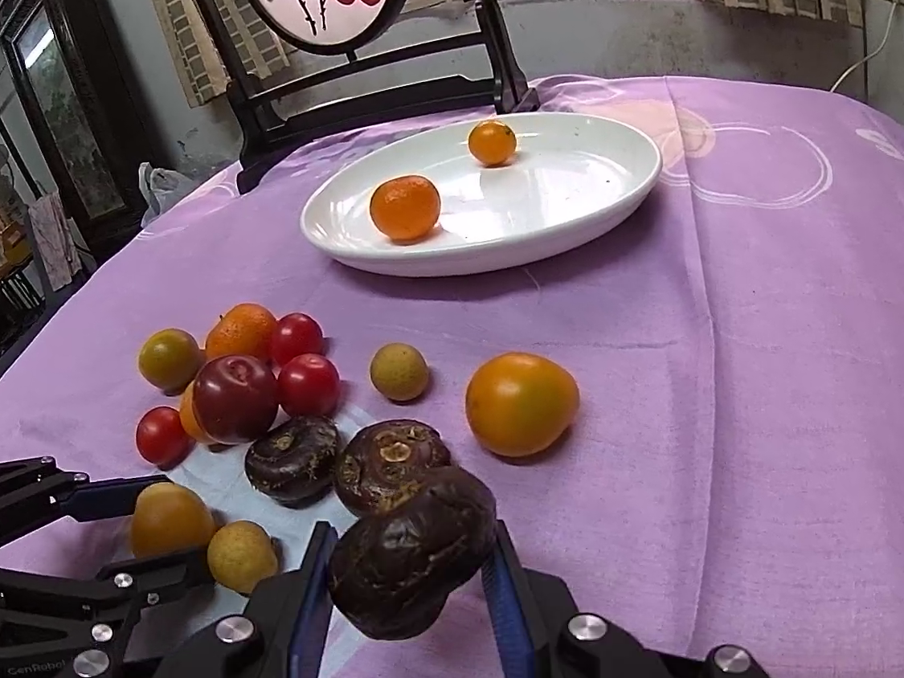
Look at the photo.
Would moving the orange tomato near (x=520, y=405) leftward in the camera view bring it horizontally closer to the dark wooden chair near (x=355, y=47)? yes
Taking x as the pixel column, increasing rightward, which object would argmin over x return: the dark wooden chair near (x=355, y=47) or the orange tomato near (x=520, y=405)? the dark wooden chair
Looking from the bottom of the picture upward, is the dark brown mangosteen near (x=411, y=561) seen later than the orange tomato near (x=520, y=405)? no
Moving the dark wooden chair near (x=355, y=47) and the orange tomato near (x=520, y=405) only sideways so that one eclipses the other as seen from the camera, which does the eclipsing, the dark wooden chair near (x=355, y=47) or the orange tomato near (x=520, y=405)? the orange tomato
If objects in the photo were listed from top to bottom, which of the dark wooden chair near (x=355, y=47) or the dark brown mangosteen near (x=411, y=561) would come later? the dark brown mangosteen
